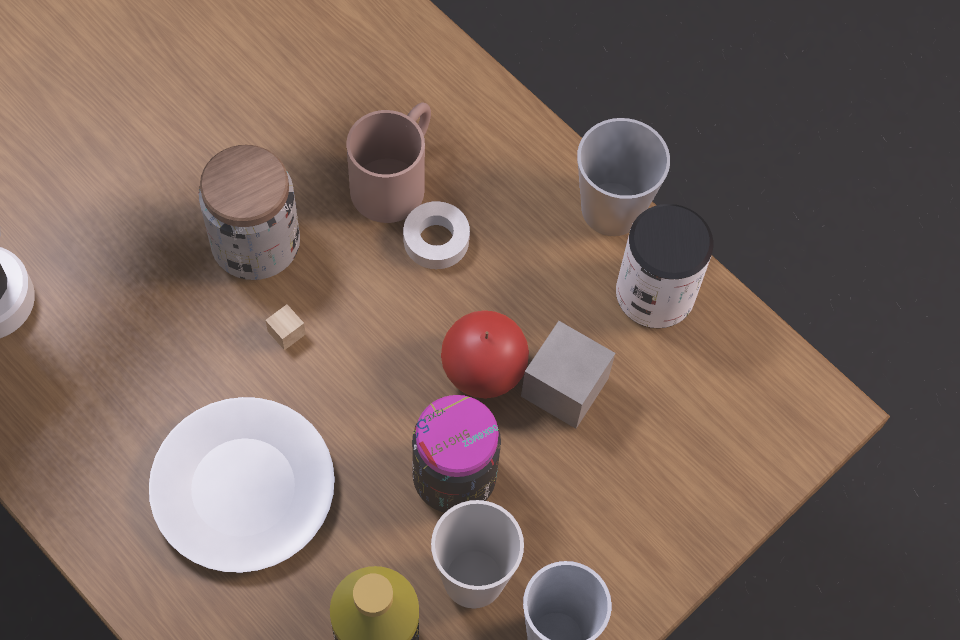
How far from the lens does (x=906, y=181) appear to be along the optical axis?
7.493 ft

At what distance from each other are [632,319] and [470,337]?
171 mm

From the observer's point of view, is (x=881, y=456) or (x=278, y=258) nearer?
(x=278, y=258)

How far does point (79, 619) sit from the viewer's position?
198.1 centimetres

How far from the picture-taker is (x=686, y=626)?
2004 mm

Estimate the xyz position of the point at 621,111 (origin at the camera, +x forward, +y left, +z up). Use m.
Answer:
(2.316, -0.202, 0.298)

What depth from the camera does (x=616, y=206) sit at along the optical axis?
1.462m

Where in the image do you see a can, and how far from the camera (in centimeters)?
[663,265], 139.9 centimeters

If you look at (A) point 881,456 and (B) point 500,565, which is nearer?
(B) point 500,565

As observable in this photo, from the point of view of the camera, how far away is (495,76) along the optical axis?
1605mm

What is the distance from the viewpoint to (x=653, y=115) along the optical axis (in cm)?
231.5

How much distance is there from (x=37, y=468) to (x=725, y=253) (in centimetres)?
110.7

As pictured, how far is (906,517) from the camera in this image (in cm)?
207.4

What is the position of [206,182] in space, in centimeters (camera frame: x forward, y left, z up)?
(141.1, 23.8, 12.0)

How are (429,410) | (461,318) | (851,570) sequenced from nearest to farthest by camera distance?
(429,410) → (461,318) → (851,570)

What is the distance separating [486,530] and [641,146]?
39.2cm

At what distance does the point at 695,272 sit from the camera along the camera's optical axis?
140.1 centimetres

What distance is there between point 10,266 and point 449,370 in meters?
0.408
